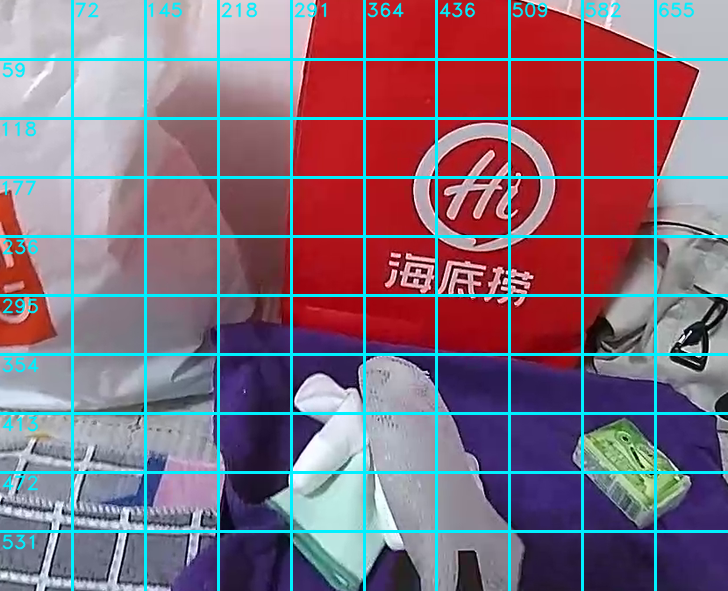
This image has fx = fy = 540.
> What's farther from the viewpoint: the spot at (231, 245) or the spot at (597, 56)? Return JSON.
{"estimate": "spot at (231, 245)"}
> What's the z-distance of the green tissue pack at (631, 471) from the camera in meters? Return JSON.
{"estimate_m": 0.307}
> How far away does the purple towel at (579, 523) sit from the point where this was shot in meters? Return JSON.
{"estimate_m": 0.297}
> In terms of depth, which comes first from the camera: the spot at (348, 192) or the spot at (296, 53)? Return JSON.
{"estimate": "spot at (348, 192)"}
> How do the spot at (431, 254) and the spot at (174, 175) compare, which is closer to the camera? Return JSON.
{"estimate": "spot at (174, 175)"}
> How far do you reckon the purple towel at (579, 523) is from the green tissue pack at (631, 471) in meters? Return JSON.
{"estimate_m": 0.050}
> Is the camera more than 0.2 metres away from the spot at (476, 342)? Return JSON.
{"estimate": true}
